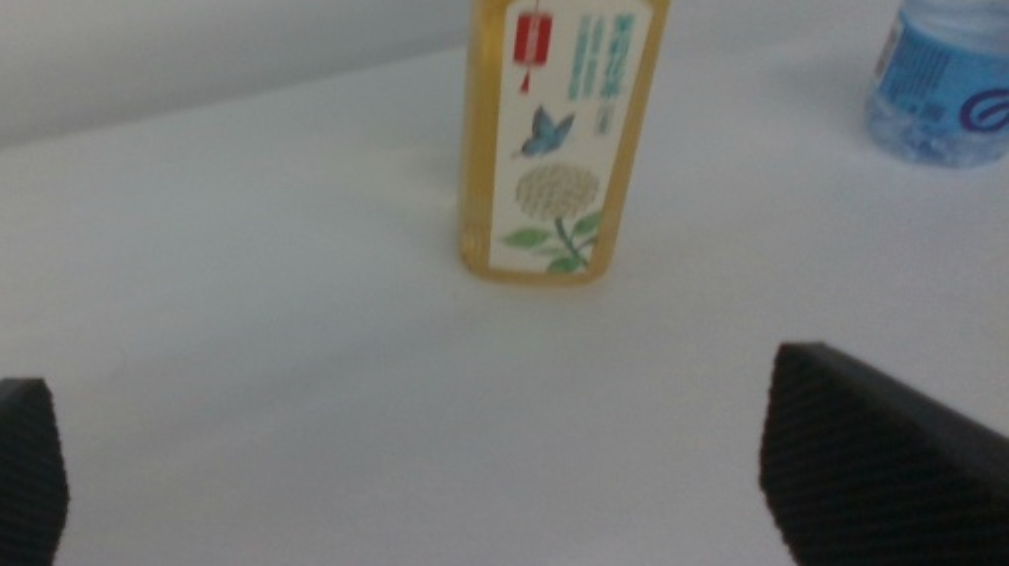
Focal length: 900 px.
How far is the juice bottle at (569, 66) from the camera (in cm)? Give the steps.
True size ≈ 5.8 cm
Edges: (470, 58), (652, 73)
Apparent size = √((652 - 470)² + (73 - 58)²) = 183 px
Depth = focal length × true size / apparent size = 900 × 5.8 / 183 = 28.5 cm
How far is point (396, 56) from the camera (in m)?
0.558
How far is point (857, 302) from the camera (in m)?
0.346
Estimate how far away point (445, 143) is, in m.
0.431
